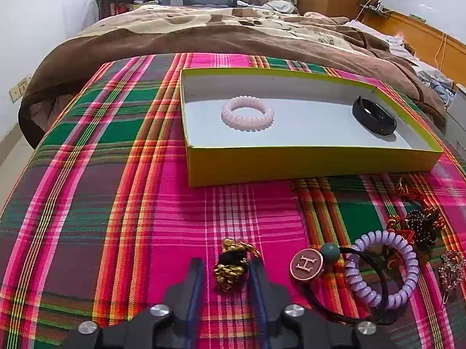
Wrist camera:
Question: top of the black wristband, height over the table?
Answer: 2.0 cm

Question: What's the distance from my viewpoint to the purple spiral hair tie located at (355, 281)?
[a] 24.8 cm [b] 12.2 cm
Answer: [b]

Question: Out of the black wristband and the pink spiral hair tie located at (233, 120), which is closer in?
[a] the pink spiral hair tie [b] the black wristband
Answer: [a]

